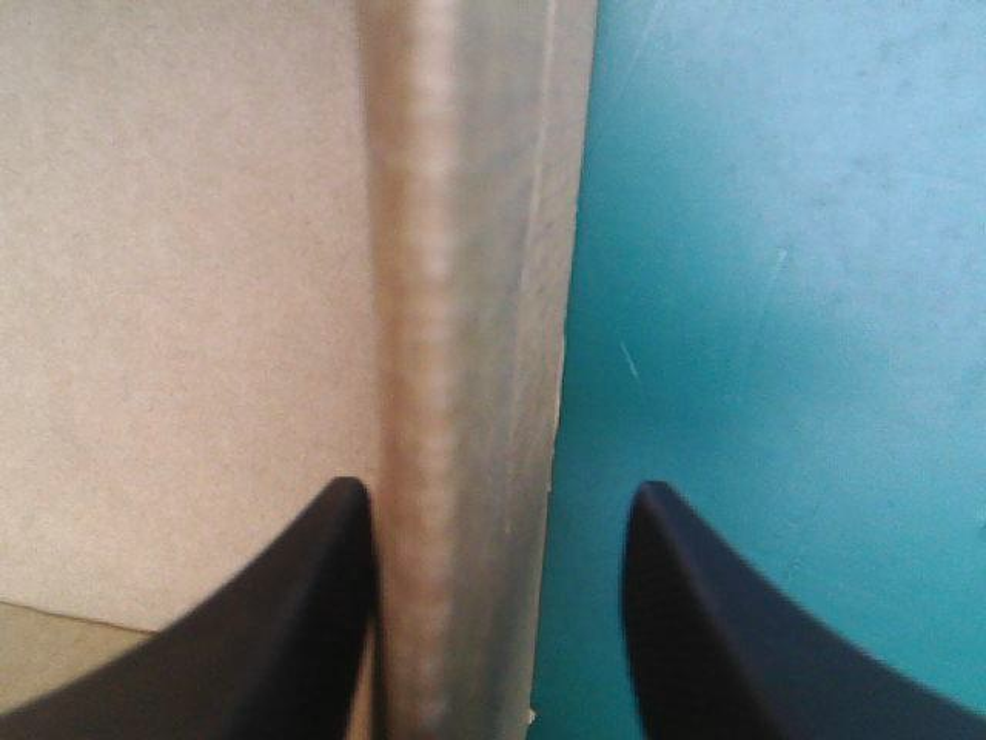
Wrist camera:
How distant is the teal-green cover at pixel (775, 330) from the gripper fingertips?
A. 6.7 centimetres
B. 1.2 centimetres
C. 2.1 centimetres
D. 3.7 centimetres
A
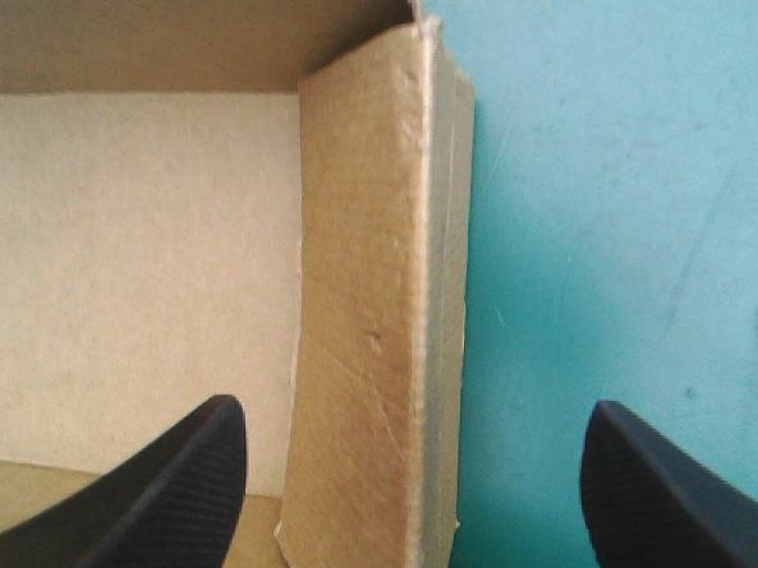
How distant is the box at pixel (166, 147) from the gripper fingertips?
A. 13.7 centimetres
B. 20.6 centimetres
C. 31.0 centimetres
B
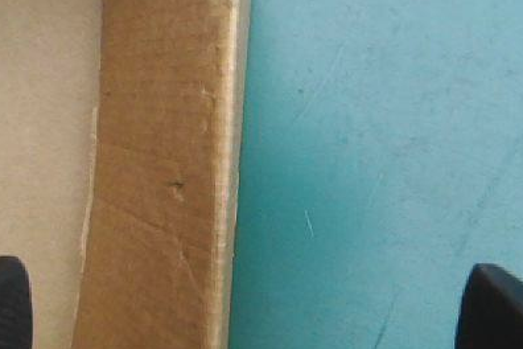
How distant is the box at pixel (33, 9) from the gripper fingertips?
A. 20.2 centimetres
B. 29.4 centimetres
A
